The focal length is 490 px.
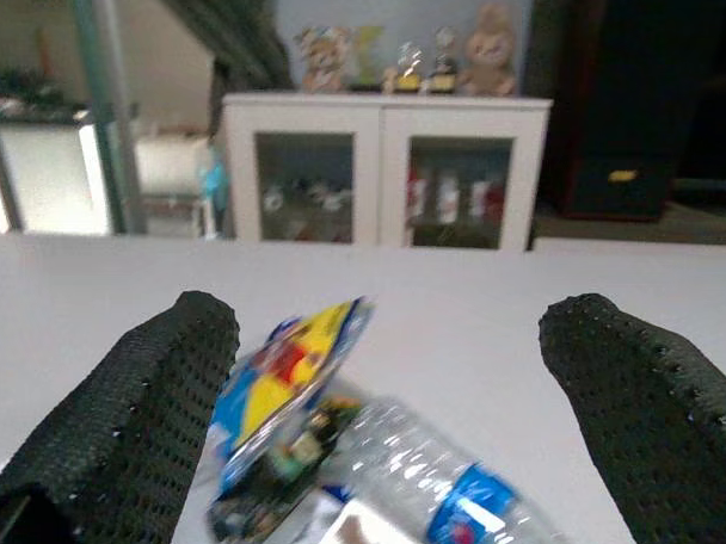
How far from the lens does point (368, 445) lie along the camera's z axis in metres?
0.267

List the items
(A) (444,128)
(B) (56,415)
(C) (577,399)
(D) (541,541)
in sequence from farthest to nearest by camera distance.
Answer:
(A) (444,128) > (D) (541,541) > (C) (577,399) > (B) (56,415)

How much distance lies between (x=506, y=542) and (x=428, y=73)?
1147 mm

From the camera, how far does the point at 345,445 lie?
27.1 centimetres

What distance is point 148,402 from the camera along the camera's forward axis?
0.066m

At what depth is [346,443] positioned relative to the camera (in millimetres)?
271

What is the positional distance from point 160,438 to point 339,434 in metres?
0.218

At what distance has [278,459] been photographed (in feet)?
0.869

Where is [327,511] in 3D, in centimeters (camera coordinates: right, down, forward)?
(-1.8, 12.1, 24.6)

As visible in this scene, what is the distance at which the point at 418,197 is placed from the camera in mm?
1112

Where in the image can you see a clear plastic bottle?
[437,476]

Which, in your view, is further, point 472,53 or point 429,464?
point 472,53

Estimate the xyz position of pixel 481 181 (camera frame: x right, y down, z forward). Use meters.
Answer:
(0.262, -0.199, 1.079)

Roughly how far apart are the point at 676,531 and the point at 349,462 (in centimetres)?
21.2

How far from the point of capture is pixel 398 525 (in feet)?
0.789

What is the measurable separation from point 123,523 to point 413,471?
0.705 ft

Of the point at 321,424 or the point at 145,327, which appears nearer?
the point at 145,327

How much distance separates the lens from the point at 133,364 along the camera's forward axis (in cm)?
6.9
